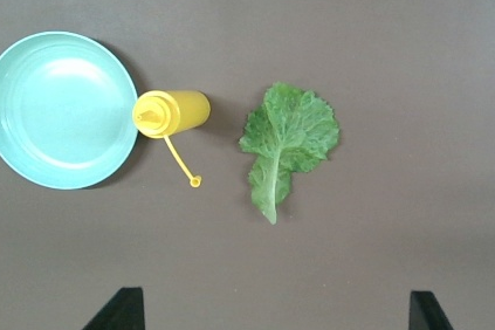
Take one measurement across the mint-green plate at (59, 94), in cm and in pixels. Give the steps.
Physical size: about 19.8 cm
Edge pixels: (60, 32), (60, 188)
Size in the image = 188 - 32 = 156 px
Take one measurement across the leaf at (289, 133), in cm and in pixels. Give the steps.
Physical size: about 14.2 cm
Edge pixels: (250, 183), (319, 97)
Size in the image = sqrt((319 - 250)^2 + (183 - 97)^2) = 110 px
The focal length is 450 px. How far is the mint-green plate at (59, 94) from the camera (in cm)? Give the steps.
Distance = focal length * physical size / size in the image = 450 * 19.8 / 156 = 57.1 cm
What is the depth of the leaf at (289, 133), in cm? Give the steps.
Distance = focal length * physical size / size in the image = 450 * 14.2 / 110 = 58.1 cm
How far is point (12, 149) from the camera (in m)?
0.58
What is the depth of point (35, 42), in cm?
55.9
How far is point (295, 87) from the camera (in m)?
0.58
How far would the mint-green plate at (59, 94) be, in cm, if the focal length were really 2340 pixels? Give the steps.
Distance = focal length * physical size / size in the image = 2340 * 19.8 / 156 = 297.0 cm
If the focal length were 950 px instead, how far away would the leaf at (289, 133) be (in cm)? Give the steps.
Distance = focal length * physical size / size in the image = 950 * 14.2 / 110 = 122.6 cm
